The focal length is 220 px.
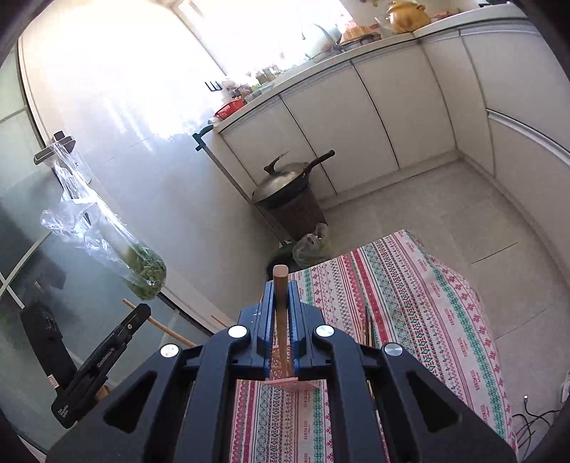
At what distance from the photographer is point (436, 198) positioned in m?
0.873

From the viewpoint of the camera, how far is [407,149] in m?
0.981

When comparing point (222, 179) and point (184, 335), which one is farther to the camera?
point (222, 179)

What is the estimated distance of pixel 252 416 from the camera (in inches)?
14.08

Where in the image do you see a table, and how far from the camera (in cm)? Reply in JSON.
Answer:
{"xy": [420, 296], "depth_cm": 37.1}

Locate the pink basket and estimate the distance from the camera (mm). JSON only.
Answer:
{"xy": [292, 385], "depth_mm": 329}

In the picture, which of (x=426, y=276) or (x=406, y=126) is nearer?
(x=426, y=276)

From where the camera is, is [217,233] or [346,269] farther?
[217,233]

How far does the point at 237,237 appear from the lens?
1.001 meters

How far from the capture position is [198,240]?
781 mm

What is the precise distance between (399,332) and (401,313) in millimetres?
40

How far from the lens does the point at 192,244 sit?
2.465ft

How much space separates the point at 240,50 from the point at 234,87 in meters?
0.357

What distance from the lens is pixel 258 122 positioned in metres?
1.048

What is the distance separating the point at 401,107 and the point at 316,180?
64.0 cm

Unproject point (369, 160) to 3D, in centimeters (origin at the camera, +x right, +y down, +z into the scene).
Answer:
(47.6, -40.7, 107.6)

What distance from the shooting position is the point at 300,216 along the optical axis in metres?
1.063

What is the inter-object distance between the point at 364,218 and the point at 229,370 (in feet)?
3.720

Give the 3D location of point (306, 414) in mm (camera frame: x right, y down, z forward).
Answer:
(48, 343, 316)
